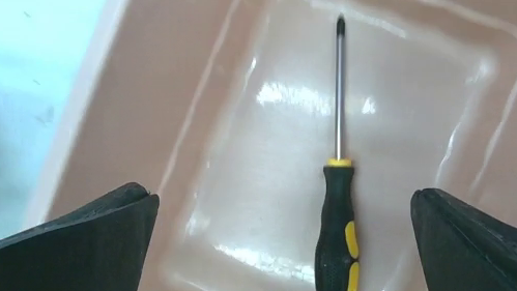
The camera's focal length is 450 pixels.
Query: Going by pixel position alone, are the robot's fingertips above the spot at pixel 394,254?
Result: Yes.
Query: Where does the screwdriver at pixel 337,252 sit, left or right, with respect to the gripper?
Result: Right, no doubt.
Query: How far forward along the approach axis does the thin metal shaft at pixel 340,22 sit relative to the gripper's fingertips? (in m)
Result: 0.178 metres or so.
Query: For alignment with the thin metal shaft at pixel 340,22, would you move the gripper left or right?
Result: Right, as far as I can tell.
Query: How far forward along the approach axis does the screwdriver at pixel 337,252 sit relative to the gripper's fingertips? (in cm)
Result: Estimated 4.9 centimetres.
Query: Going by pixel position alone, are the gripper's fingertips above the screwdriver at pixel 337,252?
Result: Yes.
